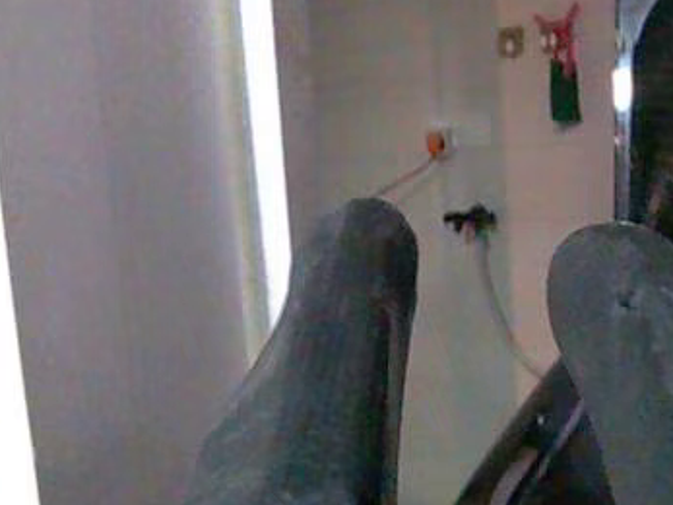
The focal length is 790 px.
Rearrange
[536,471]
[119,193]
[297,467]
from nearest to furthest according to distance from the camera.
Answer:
[297,467], [119,193], [536,471]

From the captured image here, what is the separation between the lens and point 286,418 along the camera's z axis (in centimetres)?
6.3

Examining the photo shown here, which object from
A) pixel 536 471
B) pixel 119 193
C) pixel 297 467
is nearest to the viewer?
pixel 297 467

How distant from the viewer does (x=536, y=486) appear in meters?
0.523

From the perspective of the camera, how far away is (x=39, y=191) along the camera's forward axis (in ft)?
1.034

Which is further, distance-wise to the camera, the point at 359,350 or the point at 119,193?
the point at 119,193

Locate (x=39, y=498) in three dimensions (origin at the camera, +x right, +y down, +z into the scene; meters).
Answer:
(-0.117, 0.097, 0.334)

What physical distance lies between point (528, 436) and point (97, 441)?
32.2 cm

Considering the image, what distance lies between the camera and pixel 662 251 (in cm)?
8.2

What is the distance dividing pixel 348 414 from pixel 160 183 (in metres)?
0.313

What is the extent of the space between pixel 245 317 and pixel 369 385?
1.151 ft

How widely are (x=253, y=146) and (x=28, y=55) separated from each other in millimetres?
116

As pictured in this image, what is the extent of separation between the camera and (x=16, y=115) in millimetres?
303

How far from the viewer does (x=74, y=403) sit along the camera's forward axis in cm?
34.3

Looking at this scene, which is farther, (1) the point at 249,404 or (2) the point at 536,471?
(2) the point at 536,471

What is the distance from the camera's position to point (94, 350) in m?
0.347

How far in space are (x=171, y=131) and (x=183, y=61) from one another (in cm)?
3.3

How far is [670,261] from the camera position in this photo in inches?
3.12

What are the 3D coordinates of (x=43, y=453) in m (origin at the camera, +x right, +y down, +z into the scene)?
(-0.116, 0.080, 0.333)

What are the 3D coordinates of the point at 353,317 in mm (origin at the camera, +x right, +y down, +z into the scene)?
(2, 6, 72)

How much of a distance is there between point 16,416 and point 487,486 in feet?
0.973

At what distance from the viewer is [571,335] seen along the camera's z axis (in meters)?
0.091

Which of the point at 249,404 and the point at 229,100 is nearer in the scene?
the point at 249,404
